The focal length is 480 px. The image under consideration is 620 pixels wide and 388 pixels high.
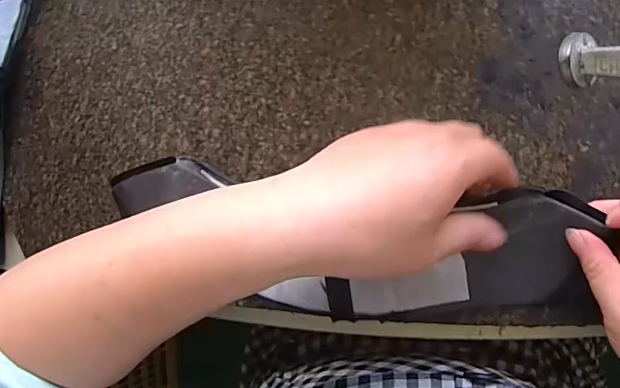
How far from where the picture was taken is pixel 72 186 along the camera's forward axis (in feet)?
1.170

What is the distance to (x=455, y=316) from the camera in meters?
0.290

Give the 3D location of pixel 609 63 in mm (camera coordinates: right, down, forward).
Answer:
(151, -66, 202)

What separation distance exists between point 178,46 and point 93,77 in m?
0.084

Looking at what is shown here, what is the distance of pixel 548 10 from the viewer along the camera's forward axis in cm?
28.5

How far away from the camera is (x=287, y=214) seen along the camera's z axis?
20.2 cm

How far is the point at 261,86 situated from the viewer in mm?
324

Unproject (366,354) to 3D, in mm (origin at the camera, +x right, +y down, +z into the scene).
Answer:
(37, 118, 338)

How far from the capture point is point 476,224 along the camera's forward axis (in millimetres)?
242

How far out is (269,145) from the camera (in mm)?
322

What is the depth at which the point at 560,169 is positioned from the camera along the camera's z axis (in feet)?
0.925

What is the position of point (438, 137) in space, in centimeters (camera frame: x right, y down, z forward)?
(6.2, -2.7, 22.3)

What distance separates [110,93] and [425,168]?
0.267 m

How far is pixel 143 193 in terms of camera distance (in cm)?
31.1
